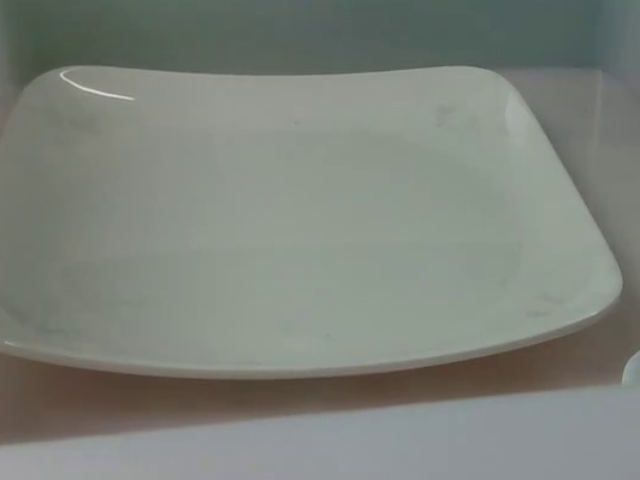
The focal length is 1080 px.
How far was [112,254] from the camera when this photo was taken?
0.44 meters

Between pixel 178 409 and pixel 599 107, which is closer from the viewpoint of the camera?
pixel 178 409

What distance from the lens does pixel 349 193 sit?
493mm

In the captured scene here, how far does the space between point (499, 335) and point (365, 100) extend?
0.22 m

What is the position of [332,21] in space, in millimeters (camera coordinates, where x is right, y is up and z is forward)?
(7, 118, 595)

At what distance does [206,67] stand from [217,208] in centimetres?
14.7

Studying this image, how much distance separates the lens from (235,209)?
1.564ft

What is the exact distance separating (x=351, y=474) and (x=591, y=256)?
325mm

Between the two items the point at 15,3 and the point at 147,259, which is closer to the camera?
the point at 147,259

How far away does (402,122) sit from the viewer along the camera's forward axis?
0.56 metres

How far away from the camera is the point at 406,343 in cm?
39.2

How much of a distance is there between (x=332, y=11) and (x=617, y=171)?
0.18 metres

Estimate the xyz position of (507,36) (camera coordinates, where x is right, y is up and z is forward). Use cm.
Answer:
(10.5, 11.4, 61.0)

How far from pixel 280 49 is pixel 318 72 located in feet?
0.08

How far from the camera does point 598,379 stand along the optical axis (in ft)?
1.23

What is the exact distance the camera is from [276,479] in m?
0.14

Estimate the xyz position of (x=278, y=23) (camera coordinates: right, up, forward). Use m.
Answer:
(-0.021, 0.115, 0.592)

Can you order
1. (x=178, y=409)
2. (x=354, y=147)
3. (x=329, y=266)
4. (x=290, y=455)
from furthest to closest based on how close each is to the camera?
(x=354, y=147), (x=329, y=266), (x=178, y=409), (x=290, y=455)

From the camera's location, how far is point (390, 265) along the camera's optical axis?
439 mm

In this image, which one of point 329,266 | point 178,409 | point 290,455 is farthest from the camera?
point 329,266

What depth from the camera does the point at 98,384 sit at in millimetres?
372

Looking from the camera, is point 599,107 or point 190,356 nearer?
point 190,356

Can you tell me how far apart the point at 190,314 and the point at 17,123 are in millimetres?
184
